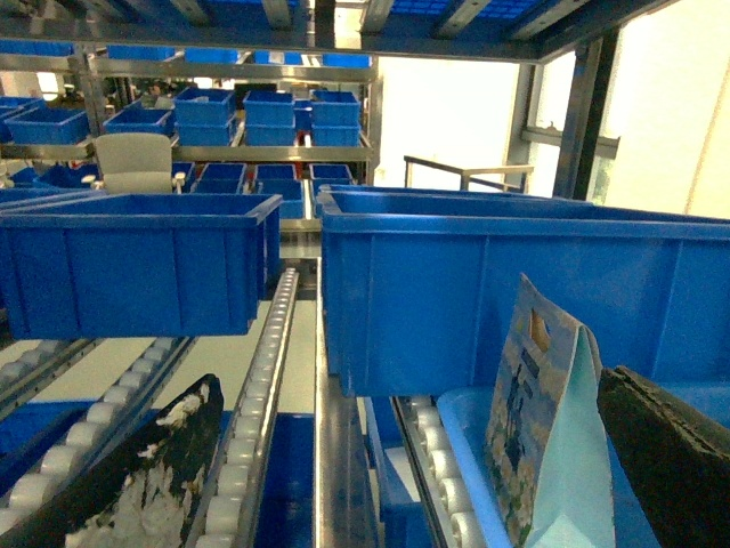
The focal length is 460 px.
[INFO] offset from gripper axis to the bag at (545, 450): right: 8.7 cm, down: 13.8 cm
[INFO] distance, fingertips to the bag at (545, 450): 19.0 cm
